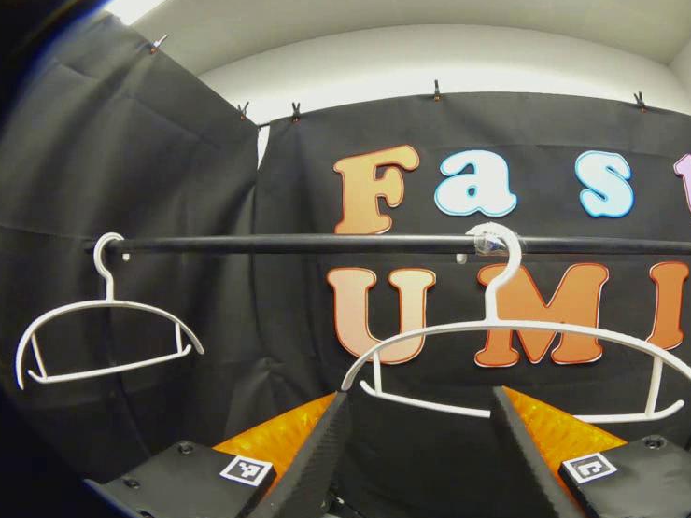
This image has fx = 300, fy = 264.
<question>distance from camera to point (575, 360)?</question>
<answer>0.563 meters</answer>
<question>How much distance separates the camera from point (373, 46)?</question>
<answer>1.032 meters</answer>
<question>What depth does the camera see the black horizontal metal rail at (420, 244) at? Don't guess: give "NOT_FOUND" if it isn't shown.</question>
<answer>0.244 meters</answer>
